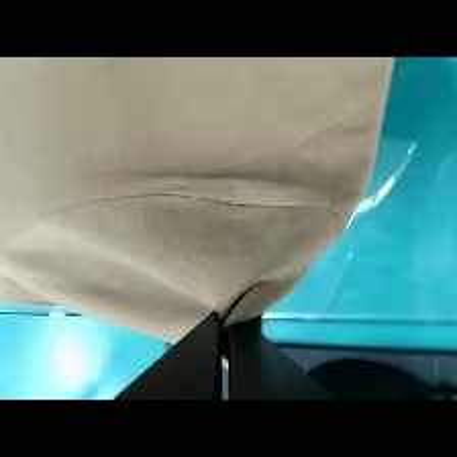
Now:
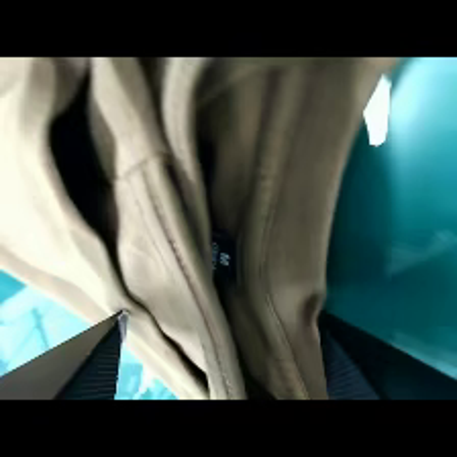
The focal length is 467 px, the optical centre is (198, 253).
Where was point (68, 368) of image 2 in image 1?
on the gripper
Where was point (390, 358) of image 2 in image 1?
on the gripper
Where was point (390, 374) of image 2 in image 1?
on the gripper
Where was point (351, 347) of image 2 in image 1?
on the gripper
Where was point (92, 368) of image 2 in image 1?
on the gripper
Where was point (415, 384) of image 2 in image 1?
on the gripper
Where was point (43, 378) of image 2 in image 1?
on the gripper
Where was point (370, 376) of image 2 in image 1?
on the gripper
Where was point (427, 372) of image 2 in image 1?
on the gripper
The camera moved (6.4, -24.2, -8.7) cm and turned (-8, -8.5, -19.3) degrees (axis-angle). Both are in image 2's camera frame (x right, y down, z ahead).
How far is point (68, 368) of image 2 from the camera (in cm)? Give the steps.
In image 1: it moves with the camera, so can't triangulate
Depth by eye ≈ 12.1 cm
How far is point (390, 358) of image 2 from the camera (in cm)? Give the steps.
In image 1: it moves with the camera, so can't triangulate
Depth by eye ≈ 12.5 cm
